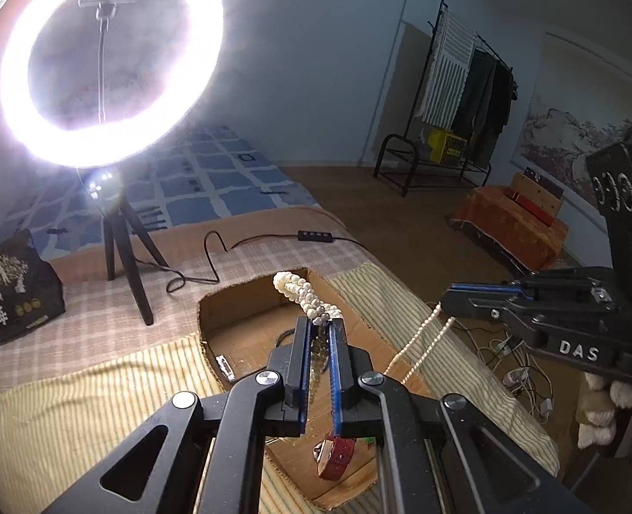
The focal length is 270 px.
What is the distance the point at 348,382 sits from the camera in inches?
3.01

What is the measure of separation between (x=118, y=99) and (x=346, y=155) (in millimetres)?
1962

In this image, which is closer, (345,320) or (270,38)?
(345,320)

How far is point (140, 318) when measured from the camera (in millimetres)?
312

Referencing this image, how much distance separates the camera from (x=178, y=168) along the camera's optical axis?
2.482 feet

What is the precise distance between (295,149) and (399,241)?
98.0cm

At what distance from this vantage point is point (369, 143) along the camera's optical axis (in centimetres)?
200.4

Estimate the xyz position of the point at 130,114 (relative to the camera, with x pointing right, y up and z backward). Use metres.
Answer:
(-0.196, 0.150, -0.204)

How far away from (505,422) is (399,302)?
0.272 metres

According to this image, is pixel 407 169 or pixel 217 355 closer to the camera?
pixel 217 355

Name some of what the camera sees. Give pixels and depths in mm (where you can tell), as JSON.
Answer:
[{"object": "open cardboard box", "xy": [252, 288], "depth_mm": 331}, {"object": "red watch", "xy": [337, 456], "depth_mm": 181}, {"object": "long pearl necklace", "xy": [293, 288]}, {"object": "cable controller", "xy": [314, 236]}]

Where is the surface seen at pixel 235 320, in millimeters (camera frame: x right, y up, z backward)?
(-105, -83, -336)

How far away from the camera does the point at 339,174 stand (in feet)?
6.099

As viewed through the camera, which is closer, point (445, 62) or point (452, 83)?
point (445, 62)

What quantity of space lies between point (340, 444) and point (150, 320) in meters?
0.287

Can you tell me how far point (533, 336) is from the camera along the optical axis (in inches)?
3.39

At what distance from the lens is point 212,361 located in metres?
0.249

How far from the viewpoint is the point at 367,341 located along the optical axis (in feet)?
1.014
